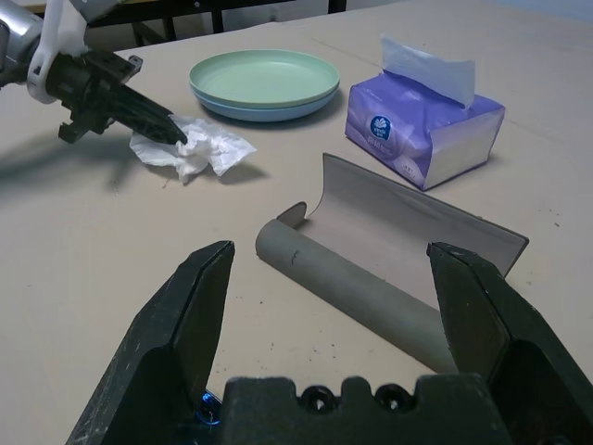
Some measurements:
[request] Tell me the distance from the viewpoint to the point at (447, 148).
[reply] 32.0 cm.
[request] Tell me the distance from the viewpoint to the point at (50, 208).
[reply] 29.9 cm.
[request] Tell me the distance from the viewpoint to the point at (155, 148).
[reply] 33.4 cm.
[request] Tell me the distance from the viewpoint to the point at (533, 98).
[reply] 50.5 cm.
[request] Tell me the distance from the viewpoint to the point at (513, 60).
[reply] 62.4 cm.
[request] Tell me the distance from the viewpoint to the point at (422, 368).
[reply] 20.9 cm.
